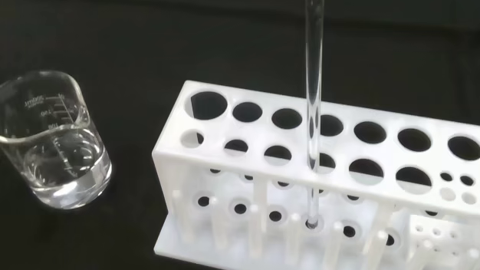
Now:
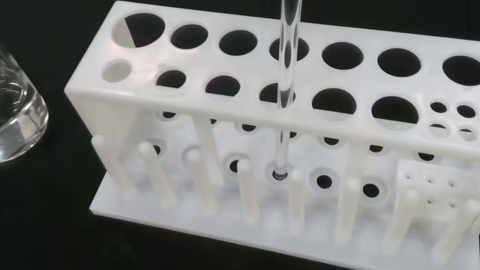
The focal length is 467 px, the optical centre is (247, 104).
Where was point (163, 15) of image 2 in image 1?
[225, 94]
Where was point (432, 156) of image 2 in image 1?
[436, 213]
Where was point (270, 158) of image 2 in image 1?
[303, 210]
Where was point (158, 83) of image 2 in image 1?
[225, 149]
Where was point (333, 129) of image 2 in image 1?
[367, 191]
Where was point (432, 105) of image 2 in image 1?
[441, 175]
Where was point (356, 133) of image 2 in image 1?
[385, 195]
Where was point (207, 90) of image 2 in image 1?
[265, 157]
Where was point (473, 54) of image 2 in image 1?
[470, 136]
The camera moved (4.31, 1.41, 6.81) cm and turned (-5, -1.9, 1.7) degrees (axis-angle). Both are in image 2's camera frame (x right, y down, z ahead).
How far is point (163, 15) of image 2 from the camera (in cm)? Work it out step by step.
In image 1: (225, 94)
Lens distortion: small
Without the rotation = (225, 94) rotated by (5, 1.9, -1.7) degrees = (240, 54)
Disparity in x = 240 - 163 = 77 px
Pixels from centre = 240 - 247 = -7 px
Depth = (focal length * move right - pixels from centre * move ahead) / disparity = (467 * 4.31 - (-7) * 6.81) / 77 = (2012.77 - (-47.67)) / 77 = 2060.44 / 77 = 26.8 cm
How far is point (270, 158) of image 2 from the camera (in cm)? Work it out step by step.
In image 1: (303, 210)
Lens distortion: small
Without the rotation = (303, 210) rotated by (5, 1.9, -1.7) degrees = (320, 166)
Disparity in x = 320 - 270 = 50 px
Pixels from centre = 320 - 247 = 73 px
Depth = (focal length * move right - pixels from centre * move ahead) / disparity = (467 * 4.31 - 73 * 6.81) / 50 = (2012.77 - 497.13) / 50 = 1515.64 / 50 = 30.3 cm
